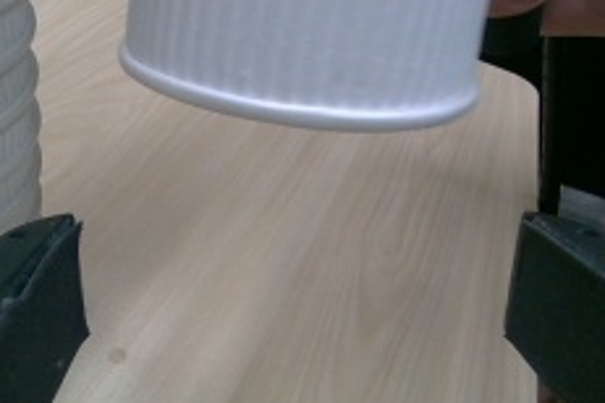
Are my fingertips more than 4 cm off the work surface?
yes
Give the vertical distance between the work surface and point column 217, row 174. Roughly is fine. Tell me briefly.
It's 0 cm up.
